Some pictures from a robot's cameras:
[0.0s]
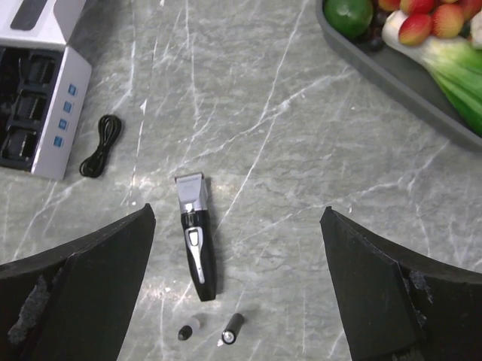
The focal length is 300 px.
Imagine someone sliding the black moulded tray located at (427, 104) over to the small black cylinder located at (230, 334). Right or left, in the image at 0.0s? left
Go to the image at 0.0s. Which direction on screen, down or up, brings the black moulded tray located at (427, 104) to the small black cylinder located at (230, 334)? down
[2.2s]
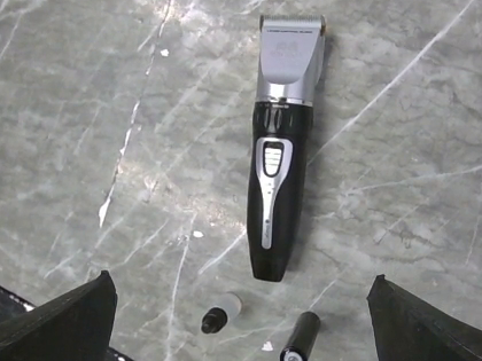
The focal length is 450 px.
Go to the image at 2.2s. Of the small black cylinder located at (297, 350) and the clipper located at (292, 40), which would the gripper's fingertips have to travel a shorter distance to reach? the small black cylinder
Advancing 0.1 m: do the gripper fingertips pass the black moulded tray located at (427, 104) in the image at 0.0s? no
